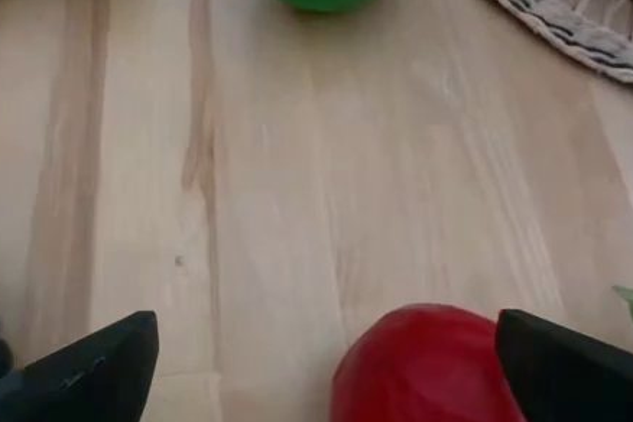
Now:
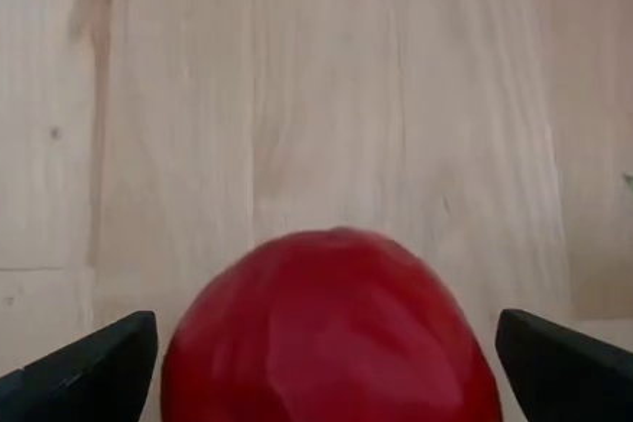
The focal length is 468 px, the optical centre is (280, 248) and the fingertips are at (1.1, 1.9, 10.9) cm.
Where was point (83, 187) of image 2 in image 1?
[205, 303]
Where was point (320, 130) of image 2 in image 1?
[383, 256]
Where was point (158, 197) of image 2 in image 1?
[266, 310]
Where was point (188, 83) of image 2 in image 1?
[280, 220]
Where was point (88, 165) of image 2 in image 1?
[207, 286]
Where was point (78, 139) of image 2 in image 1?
[197, 265]
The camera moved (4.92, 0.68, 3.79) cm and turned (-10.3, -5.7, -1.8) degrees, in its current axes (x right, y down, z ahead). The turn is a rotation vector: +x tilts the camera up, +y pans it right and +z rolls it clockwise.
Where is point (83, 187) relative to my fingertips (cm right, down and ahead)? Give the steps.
Same point in image 1: (205, 303)
Lens distortion: small
Without the rotation = (205, 303) rotated by (10.3, 5.7, 1.8) degrees = (252, 217)
Parallax in x = 252 − 83 = 169 px
Pixels from centre = 252 − 280 = -28 px
Depth = (focal length × move right − pixels from centre × move ahead) / parallax = (468 × 4.92 − (-28) × 3.79) / 169 = (2302.56 − (-106.12)) / 169 = 2408.68 / 169 = 14.3 cm
Right of the camera = (x − centre x) × depth / focal length = (83 − 280) × 14.3 / 468 = -6.0 cm
Down from the camera = (y − centre y) × depth / focal length = (187 − 248) × 14.3 / 468 = -1.9 cm
From the fingertips = (right, down, depth) − fingertips = (-6.0, -1.9, 14.3) − (1.1, 1.9, 10.9) = (-7.1, -3.8, 3.4) cm
Between the fingers? no
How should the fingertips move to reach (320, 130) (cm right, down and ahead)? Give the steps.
Same point in image 1: (383, 256)
Lens distortion: small
Without the rotation = (383, 256) rotated by (10.3, 5.7, 1.8) degrees = (436, 174)
Parallax in x = 436 − 320 = 116 px
Pixels from centre = 436 − 280 = 156 px
Depth = (focal length × move right − pixels from centre × move ahead) / parallax = (468 × 4.92 − 156 × 3.79) / 116 = (2302.56 − 591.24) / 116 = 1711.32 / 116 = 14.8 cm
Right of the camera = (x − centre x) × depth / focal length = (320 − 280) × 14.8 / 468 = 1.3 cm
Down from the camera = (y − centre y) × depth / focal length = (130 − 248) × 14.8 / 468 = -3.7 cm
From the fingertips = (right, down, depth) − fingertips = (1.3, -3.7, 14.8) − (1.1, 1.9, 10.9) = (0.2, -5.6, 3.9) cm
Between the fingers? no
